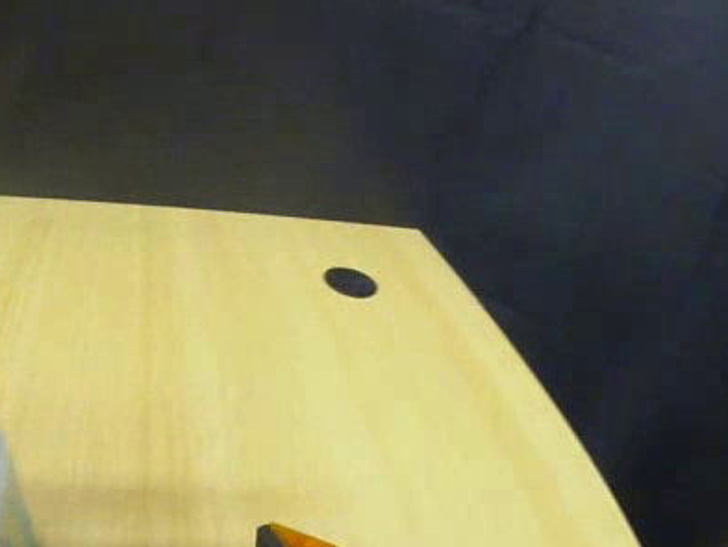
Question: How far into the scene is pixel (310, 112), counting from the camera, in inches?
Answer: 23.1

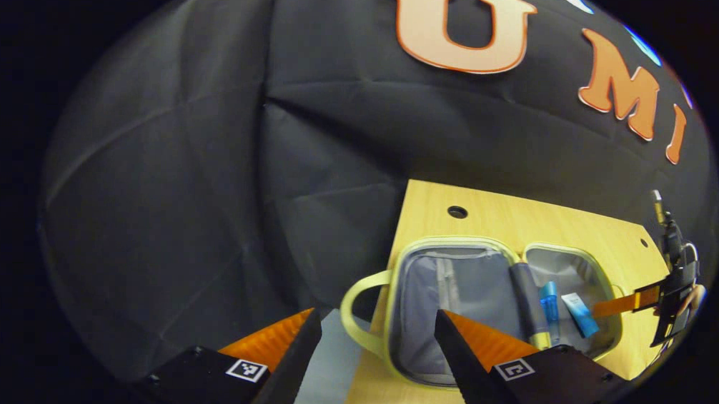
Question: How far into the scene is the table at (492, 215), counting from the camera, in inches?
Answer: 22.9

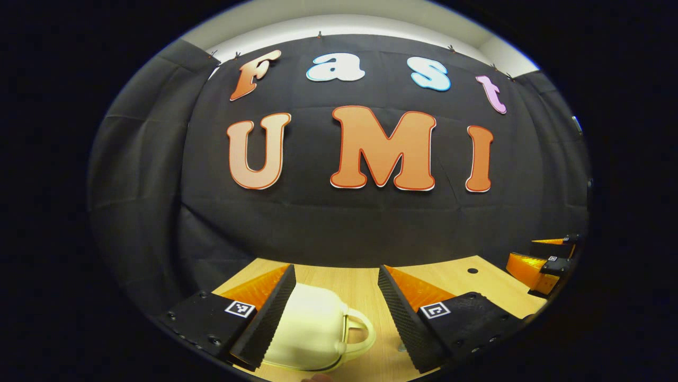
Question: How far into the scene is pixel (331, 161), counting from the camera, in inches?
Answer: 20.2

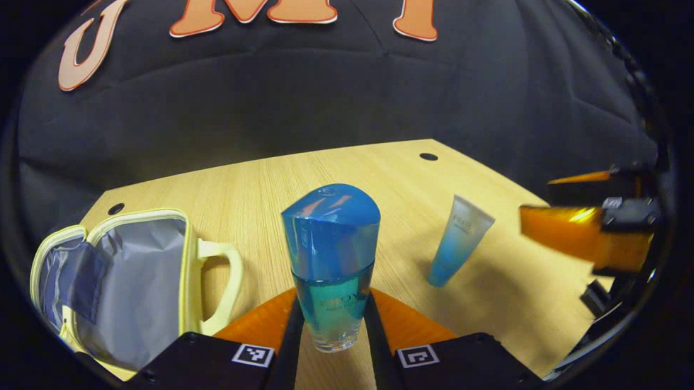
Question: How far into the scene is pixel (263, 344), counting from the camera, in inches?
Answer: 2.8

